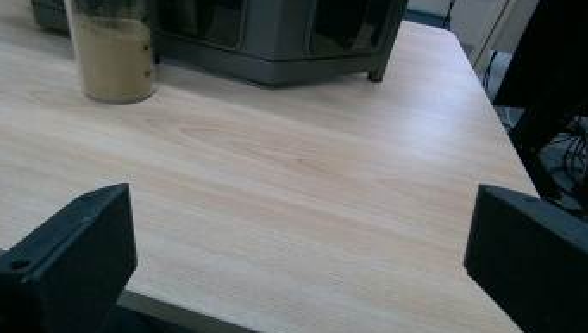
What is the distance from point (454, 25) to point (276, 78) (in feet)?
5.40

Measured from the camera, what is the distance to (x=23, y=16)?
17.12 inches

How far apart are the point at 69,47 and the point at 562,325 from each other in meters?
0.46

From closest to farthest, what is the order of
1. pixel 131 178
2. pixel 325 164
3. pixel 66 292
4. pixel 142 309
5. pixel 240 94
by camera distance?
pixel 66 292
pixel 142 309
pixel 131 178
pixel 325 164
pixel 240 94

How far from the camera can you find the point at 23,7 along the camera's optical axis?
17.94 inches

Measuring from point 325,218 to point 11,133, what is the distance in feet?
0.75

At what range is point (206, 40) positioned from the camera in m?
0.36

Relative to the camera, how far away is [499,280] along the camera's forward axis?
0.09 m

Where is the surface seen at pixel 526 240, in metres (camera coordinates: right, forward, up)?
(0.049, 0.081, -0.016)

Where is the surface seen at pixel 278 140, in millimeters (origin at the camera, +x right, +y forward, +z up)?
(-13, 306, 21)

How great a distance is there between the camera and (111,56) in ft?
0.94

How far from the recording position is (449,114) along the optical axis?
0.40 m

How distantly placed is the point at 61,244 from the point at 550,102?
1510mm

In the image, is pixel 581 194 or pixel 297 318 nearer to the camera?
pixel 297 318

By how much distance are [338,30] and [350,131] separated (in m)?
0.10

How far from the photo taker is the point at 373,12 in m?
0.37

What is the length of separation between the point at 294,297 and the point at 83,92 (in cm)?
25.5

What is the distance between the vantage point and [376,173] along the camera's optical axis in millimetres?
293

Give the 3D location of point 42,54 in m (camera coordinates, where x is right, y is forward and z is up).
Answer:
(-0.255, 0.363, 0.114)

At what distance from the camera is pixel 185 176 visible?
250 millimetres

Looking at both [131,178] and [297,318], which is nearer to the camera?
[297,318]

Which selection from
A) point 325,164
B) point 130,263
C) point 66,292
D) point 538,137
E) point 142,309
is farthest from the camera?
point 538,137

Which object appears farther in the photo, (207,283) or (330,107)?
(330,107)
